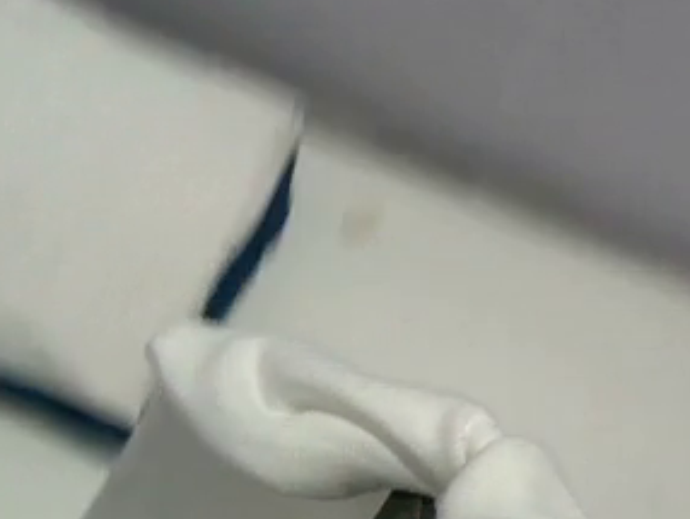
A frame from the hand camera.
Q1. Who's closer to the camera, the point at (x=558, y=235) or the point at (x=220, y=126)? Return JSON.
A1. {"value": "point at (x=220, y=126)"}

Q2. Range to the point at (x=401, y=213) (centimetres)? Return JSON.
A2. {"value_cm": 68.6}

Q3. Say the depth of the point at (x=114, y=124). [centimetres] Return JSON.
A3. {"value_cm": 58.2}

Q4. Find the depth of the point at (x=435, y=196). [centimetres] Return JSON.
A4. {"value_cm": 70.1}

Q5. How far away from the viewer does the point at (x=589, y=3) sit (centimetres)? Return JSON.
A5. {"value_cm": 56.5}

